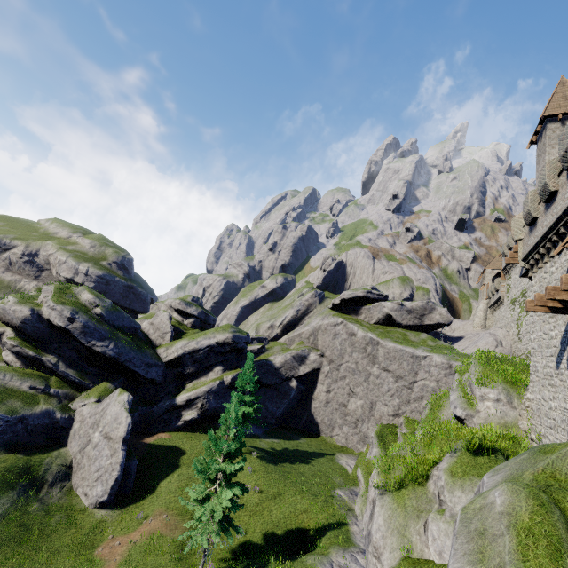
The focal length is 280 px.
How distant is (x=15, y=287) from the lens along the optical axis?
49969 mm

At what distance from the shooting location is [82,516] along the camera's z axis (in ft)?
74.6

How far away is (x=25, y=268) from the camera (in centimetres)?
5178

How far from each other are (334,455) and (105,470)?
2534cm

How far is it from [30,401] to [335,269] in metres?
60.2

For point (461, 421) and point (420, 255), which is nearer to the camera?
point (461, 421)

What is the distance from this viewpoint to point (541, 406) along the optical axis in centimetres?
1559

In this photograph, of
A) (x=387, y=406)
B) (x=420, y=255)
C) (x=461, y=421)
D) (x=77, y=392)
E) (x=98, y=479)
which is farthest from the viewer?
(x=420, y=255)

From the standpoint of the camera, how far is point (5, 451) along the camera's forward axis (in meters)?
24.5

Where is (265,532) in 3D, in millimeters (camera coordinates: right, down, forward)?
(-1395, 19093, 21781)

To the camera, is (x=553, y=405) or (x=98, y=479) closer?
(x=553, y=405)

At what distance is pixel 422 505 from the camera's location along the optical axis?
45.3 ft

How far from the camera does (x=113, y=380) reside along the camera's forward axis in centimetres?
3288

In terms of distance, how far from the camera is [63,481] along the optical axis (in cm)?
2512

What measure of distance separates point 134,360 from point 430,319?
44043 mm

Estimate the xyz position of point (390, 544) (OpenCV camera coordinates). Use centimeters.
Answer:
(485, 1191, 1298)

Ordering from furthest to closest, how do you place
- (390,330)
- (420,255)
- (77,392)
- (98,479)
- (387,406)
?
(420,255)
(390,330)
(387,406)
(77,392)
(98,479)

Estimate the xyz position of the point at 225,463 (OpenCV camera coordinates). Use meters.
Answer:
(-3.79, 11.72, 18.52)

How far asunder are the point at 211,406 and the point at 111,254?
138 ft

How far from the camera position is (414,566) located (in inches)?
456

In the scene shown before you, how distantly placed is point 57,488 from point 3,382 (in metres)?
11.5

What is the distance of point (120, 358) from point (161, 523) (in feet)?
55.3

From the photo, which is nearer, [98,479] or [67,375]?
[98,479]
